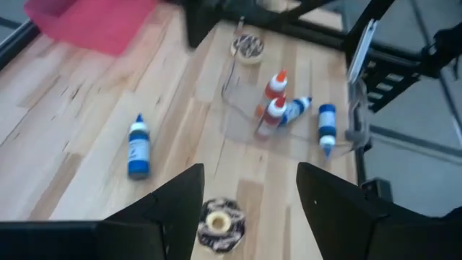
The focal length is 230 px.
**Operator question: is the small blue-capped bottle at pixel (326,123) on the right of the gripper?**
Yes

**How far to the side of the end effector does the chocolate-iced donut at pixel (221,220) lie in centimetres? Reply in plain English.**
My estimate is 2.7 centimeters left.

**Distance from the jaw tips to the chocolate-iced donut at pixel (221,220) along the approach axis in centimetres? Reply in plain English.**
18.9 centimeters from the fingertips.

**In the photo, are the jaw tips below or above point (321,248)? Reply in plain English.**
In the photo, the jaw tips are above point (321,248).

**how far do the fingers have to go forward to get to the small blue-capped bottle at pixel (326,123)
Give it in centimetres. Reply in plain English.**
35.6 centimeters along the approach axis.

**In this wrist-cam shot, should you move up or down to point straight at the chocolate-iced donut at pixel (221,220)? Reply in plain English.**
Move down in the image.

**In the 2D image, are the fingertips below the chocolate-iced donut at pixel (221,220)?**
No.

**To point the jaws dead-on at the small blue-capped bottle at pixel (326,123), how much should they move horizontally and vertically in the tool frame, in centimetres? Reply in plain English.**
You'd move 18.0 centimeters right and 9.0 centimeters down.

